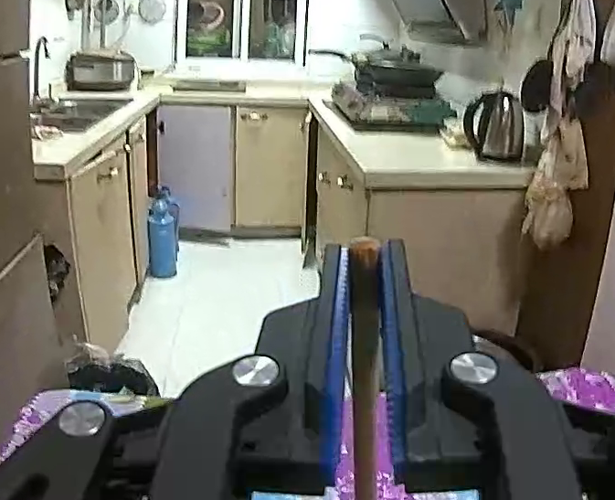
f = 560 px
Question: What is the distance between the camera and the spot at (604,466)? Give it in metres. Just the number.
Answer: 0.07

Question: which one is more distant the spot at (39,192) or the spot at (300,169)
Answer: spot at (300,169)

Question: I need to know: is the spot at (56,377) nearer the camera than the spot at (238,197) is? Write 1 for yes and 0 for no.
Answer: 1

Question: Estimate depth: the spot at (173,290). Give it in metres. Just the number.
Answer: 2.48

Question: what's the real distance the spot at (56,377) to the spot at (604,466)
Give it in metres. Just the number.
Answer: 1.23

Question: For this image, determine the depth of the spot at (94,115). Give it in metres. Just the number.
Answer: 2.07

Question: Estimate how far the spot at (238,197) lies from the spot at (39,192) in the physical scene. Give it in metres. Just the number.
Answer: 1.60

